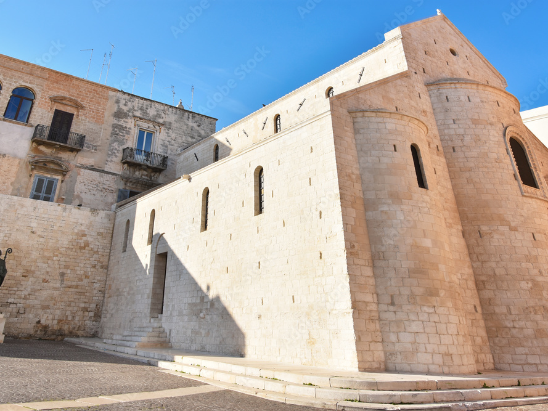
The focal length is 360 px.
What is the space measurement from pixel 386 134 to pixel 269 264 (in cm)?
479

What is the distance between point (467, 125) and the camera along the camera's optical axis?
12.4m

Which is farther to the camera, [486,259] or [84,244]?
[84,244]

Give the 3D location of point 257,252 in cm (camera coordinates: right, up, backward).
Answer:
(-46, -135, -1039)

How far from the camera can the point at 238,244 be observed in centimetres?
1110

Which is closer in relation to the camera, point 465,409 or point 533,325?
point 465,409

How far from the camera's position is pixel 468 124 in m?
12.4

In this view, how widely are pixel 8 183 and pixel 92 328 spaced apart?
24.6 feet

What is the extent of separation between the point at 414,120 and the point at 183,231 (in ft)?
28.3

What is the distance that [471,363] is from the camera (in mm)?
8458

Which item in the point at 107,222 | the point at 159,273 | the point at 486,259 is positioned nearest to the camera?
the point at 486,259

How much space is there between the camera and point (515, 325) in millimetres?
9914

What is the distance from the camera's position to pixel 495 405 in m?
5.87

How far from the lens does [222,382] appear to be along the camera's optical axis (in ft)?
22.7

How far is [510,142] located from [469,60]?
4.61m

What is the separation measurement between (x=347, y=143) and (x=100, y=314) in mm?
12906

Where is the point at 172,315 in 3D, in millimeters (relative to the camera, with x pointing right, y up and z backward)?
(-3535, -3808, -12619)

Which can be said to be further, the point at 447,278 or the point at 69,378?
the point at 447,278

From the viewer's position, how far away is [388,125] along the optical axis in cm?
1022

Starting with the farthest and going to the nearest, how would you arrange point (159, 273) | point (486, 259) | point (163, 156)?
point (163, 156) > point (159, 273) > point (486, 259)

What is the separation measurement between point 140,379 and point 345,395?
3.81m

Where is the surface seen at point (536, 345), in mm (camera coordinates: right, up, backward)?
(6905, -3698, -9693)

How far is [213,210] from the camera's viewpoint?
1251cm
